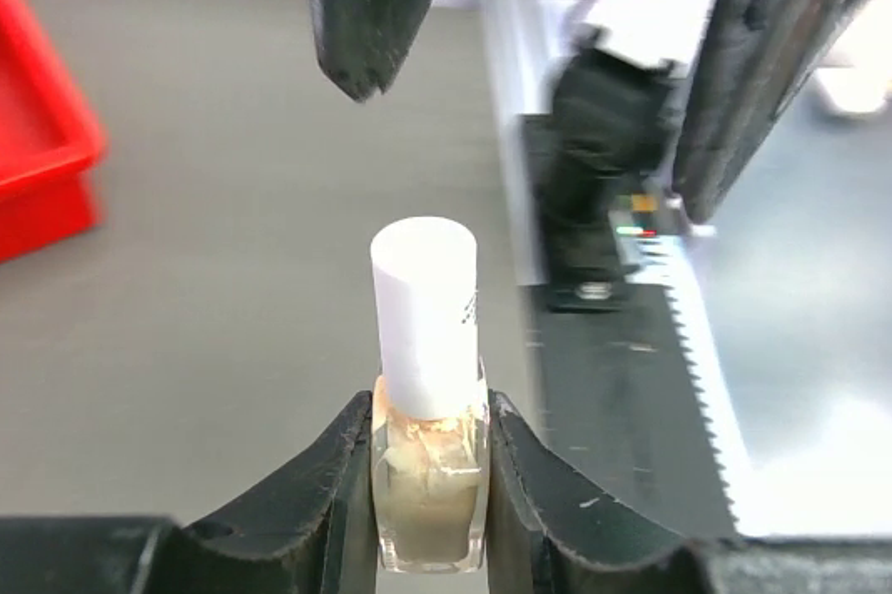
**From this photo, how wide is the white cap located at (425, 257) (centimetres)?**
1.4 centimetres

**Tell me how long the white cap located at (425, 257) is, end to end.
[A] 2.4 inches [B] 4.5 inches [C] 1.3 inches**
[C] 1.3 inches

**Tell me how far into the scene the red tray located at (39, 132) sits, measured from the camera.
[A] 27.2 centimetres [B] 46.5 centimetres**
[B] 46.5 centimetres

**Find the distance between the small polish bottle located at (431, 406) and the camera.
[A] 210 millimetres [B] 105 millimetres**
[B] 105 millimetres

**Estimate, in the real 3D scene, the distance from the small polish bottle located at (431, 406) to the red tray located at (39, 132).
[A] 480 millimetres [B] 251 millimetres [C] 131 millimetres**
[A] 480 millimetres

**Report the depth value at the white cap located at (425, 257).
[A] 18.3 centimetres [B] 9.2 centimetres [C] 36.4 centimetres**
[B] 9.2 centimetres

